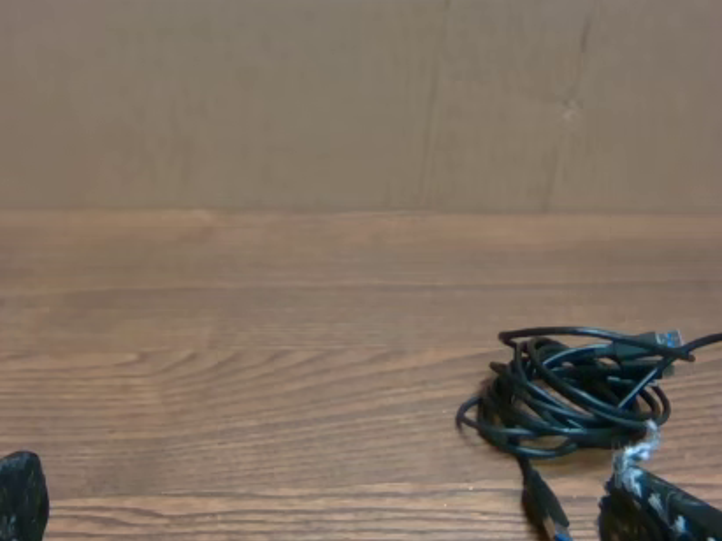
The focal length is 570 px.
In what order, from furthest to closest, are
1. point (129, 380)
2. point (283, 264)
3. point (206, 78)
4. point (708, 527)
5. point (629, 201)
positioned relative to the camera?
point (629, 201)
point (206, 78)
point (283, 264)
point (129, 380)
point (708, 527)

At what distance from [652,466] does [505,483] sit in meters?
0.09

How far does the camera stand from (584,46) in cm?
58.5

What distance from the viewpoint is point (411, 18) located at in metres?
0.55

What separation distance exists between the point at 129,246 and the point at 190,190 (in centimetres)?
10.5

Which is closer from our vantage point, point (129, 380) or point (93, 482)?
point (93, 482)

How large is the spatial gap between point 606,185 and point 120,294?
1.730 ft

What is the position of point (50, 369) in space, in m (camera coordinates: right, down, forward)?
(-0.205, 0.065, 0.363)

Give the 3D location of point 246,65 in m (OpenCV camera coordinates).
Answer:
(-0.111, -0.198, 0.553)

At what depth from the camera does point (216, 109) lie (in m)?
0.57

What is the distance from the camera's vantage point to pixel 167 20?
20.68 inches

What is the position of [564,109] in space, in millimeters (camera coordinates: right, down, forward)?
(213, -168, 613)

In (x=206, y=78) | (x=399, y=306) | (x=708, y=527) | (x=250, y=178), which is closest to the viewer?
(x=708, y=527)

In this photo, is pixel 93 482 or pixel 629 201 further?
pixel 629 201

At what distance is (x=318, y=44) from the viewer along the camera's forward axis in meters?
0.55

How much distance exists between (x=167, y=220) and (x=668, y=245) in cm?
51.5

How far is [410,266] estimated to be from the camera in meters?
0.52

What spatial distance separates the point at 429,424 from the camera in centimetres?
34.5

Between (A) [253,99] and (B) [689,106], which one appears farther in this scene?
(B) [689,106]

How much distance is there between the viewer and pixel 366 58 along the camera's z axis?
0.56 meters

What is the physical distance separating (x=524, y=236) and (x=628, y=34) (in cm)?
22.4

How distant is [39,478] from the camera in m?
0.09

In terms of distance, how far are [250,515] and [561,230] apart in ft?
1.50
